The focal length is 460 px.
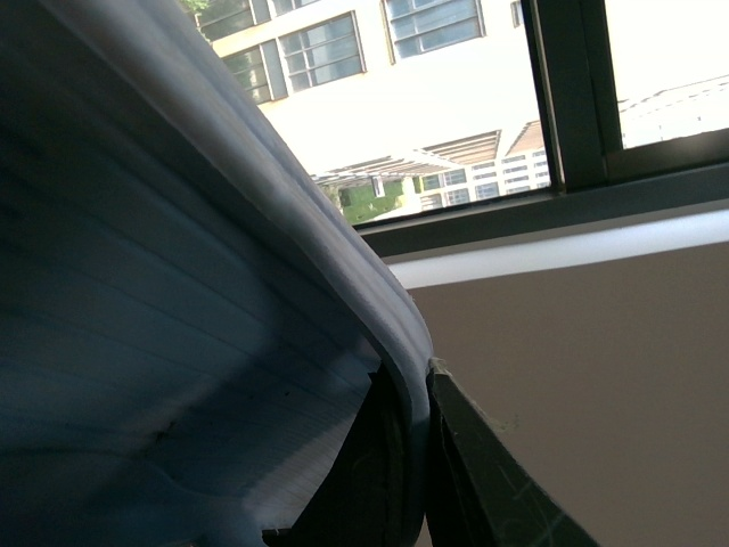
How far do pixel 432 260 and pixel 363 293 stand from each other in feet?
1.578

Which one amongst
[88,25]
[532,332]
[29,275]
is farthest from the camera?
[532,332]

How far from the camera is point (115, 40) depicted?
0.172 feet

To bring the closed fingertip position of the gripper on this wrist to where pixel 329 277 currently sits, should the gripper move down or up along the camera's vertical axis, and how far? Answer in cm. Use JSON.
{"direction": "up", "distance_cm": 2.2}

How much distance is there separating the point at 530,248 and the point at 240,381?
0.468 meters

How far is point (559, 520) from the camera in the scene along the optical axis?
61 mm

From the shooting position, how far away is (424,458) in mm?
76

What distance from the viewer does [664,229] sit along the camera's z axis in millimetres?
479

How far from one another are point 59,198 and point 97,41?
2.7 centimetres

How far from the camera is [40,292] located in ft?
0.249

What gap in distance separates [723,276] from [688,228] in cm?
6.2

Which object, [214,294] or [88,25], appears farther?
[214,294]

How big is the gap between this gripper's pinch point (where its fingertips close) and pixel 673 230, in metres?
0.493

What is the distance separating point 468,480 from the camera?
65 millimetres

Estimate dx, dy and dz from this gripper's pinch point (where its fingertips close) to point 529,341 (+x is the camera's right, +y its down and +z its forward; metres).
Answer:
(0.169, 0.045, 0.386)

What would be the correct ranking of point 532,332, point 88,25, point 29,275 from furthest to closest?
point 532,332 > point 29,275 > point 88,25

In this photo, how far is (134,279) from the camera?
0.080 metres

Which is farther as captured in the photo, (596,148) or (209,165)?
(596,148)

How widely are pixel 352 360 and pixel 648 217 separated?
514 mm

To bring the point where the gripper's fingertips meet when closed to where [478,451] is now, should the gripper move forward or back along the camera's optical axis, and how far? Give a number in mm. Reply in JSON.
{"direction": "back", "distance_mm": 31}

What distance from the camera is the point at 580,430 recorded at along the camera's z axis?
0.481 metres

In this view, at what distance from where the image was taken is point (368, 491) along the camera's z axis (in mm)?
63

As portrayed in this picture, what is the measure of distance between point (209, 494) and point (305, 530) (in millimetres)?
90

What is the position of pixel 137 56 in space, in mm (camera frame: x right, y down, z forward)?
(-27, -27, 54)

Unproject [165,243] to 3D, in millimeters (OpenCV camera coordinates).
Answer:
(-33, -6, 76)

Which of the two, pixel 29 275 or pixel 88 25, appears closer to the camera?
pixel 88 25

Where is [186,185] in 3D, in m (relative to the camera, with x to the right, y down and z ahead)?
(-0.027, -0.014, 0.070)
